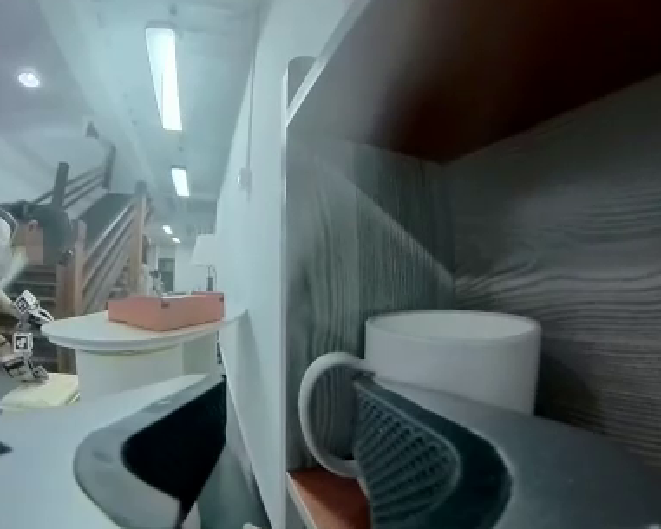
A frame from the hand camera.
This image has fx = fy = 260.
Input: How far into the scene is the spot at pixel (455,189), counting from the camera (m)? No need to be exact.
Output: 0.19m
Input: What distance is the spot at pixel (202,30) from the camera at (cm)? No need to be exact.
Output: 146cm
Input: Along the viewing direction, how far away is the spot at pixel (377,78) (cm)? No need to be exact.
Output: 10cm
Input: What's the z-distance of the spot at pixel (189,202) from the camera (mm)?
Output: 3495mm
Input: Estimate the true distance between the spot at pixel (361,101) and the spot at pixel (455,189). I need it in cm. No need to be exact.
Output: 11cm
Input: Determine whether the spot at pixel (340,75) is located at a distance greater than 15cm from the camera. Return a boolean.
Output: false
